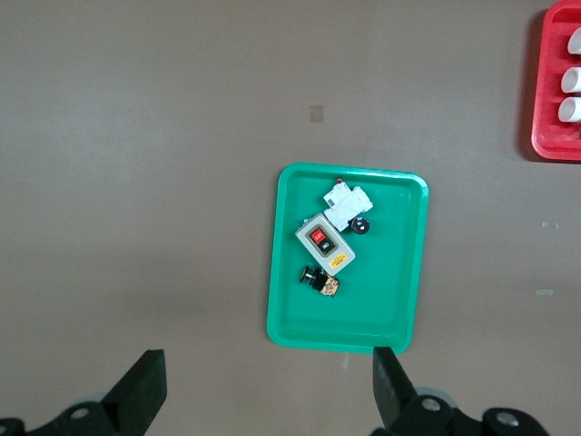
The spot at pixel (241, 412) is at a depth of 67.5 centimeters.
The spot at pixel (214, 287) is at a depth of 65.1 centimeters.
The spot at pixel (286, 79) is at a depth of 61.6 centimeters.
